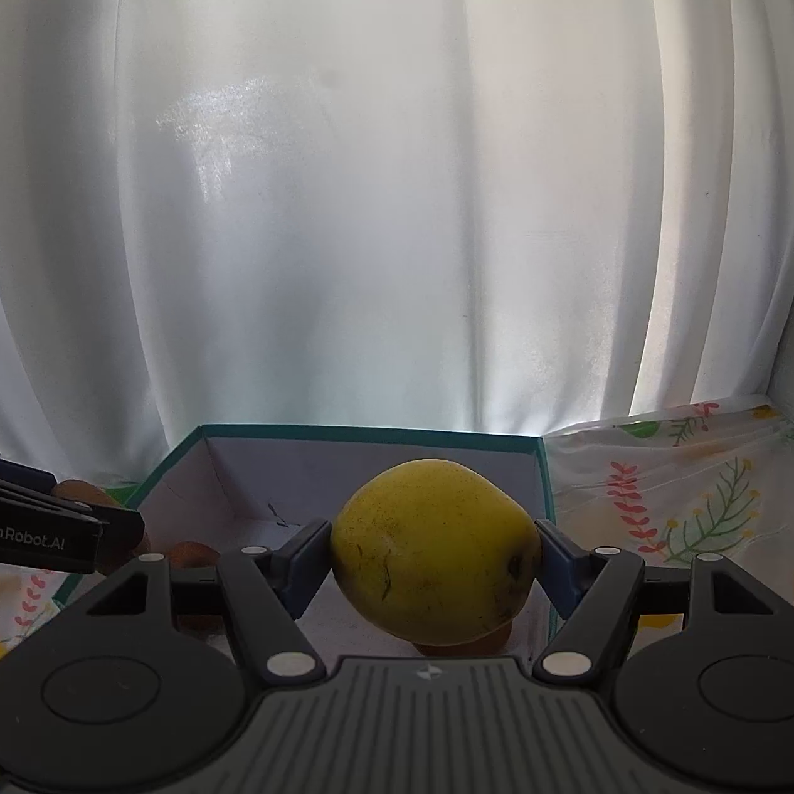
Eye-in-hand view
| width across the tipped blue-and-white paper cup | No tipped blue-and-white paper cup visible. |
| width of the yellow apple in scene | 0.05m. |
